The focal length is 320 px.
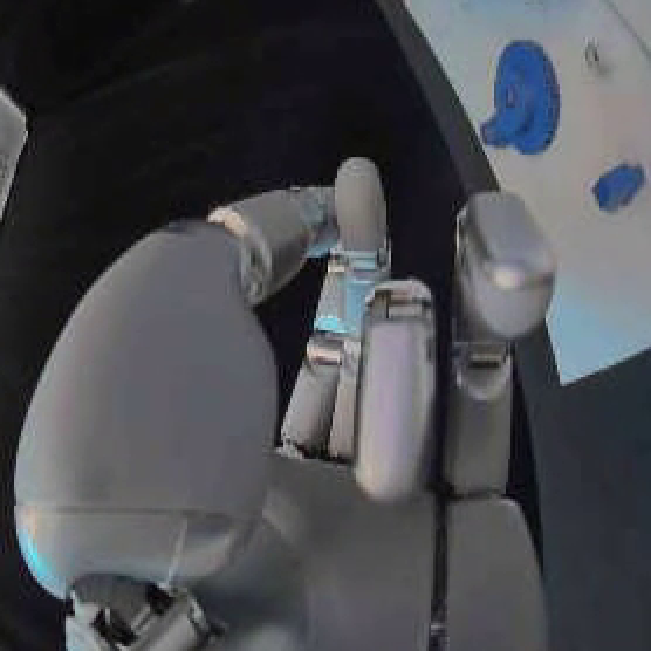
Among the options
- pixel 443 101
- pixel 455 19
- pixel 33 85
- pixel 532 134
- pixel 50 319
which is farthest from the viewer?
pixel 33 85

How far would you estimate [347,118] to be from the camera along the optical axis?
754mm

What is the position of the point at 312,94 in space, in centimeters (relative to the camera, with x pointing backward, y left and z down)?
(-80.4, 2.2, -52.6)

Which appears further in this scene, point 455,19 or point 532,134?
point 455,19

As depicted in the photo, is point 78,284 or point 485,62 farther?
point 78,284

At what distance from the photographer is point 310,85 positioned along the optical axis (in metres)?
0.81

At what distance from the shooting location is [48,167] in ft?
3.28

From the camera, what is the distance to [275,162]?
777 mm

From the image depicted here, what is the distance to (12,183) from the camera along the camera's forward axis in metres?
1.06

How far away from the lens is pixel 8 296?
88.1 cm

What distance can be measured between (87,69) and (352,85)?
136.9cm

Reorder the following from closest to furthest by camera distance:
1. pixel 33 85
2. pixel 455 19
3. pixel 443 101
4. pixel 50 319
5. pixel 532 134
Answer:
pixel 532 134
pixel 455 19
pixel 443 101
pixel 50 319
pixel 33 85

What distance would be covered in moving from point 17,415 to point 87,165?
82.7cm

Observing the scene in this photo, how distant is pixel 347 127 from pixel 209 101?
1.593 feet

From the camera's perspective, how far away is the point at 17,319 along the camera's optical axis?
33.09 inches

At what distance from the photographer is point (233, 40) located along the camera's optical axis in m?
0.91

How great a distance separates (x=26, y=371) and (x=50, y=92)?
4.357 ft

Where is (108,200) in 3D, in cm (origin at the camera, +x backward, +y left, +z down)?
(-86.3, 73.2, -33.1)

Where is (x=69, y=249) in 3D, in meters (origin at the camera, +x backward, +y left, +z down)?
(-0.854, 0.900, -0.194)

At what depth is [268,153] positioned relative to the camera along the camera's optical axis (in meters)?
0.79

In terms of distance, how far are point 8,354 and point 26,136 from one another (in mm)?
1155

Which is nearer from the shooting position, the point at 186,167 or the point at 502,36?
the point at 502,36

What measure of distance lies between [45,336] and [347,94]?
115.8 cm
